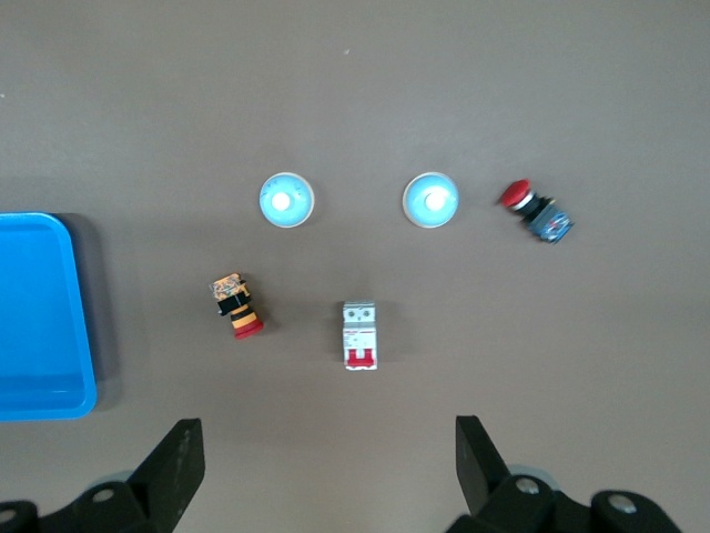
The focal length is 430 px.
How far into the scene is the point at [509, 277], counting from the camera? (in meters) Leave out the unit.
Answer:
0.529
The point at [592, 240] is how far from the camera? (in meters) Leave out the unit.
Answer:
0.518
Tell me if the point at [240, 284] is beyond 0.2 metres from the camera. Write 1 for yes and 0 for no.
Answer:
1
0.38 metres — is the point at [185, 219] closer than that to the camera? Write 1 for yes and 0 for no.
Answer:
0
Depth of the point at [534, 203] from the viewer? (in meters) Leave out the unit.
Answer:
0.483
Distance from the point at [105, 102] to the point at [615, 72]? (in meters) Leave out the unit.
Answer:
0.588
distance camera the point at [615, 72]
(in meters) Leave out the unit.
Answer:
0.481
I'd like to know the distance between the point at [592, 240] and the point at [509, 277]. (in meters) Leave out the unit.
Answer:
0.108
